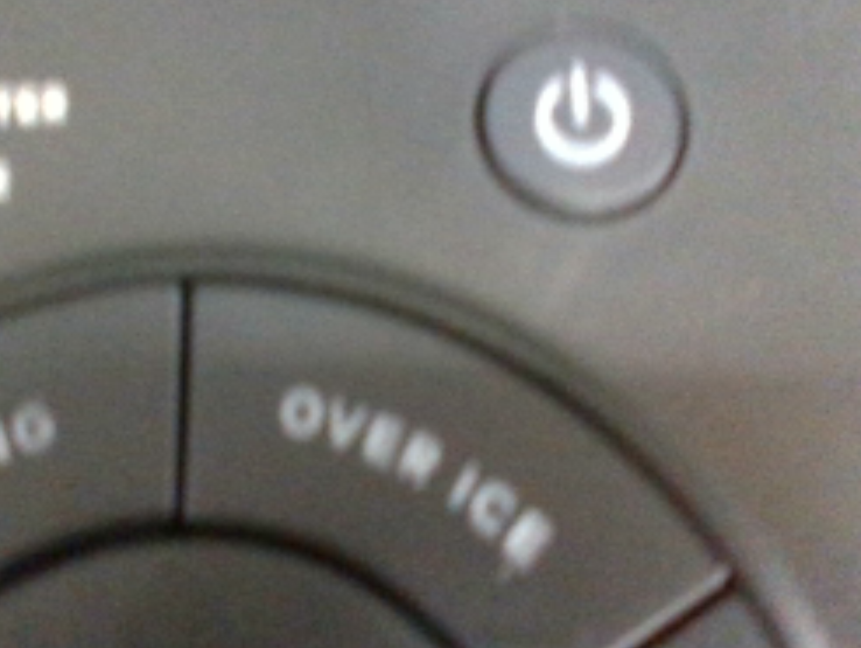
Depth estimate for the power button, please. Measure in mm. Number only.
65
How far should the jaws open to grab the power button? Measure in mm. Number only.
12
